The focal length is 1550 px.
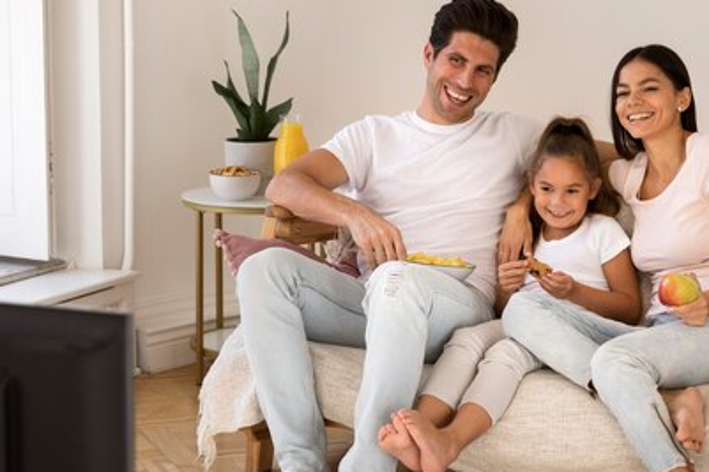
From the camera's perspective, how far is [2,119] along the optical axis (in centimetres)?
441

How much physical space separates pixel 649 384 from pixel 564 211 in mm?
558

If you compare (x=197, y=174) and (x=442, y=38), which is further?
(x=197, y=174)

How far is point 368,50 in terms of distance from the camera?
5194 mm

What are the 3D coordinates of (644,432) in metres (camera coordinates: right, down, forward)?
(0.56, 0.38, 2.98)

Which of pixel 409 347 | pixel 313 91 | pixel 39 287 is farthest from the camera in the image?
pixel 313 91

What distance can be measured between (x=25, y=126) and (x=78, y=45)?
0.89ft

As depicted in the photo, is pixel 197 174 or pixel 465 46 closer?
pixel 465 46

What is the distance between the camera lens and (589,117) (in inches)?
205

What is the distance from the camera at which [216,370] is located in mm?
3557

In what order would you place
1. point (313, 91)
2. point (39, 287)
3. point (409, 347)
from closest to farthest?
point (409, 347) < point (39, 287) < point (313, 91)

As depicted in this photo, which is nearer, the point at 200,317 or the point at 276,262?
the point at 276,262

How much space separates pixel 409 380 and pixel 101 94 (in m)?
1.66

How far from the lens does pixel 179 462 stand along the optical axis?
3.75m

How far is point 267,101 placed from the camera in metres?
4.99

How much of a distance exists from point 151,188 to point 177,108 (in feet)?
0.83

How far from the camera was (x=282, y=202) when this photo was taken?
11.8 ft

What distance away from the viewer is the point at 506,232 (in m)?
3.50

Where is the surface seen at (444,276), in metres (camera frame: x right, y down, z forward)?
(0.20, 0.09, 3.36)

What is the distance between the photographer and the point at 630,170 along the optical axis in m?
3.51

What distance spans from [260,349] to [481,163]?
70 centimetres

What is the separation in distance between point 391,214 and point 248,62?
1038mm

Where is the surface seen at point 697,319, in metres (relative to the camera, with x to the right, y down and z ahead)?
(0.72, 0.17, 3.20)
